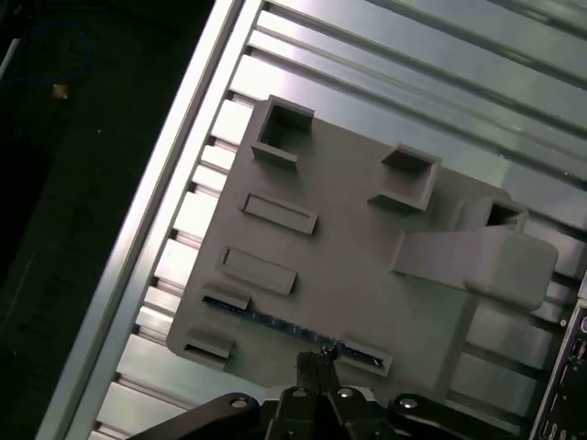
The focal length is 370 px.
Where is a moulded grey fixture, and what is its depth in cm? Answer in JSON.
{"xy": [408, 182], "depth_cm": 28.0}
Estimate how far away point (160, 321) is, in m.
0.28
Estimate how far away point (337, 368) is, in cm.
27.6
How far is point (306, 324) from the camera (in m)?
0.28
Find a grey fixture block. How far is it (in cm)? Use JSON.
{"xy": [504, 265], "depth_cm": 14.3}
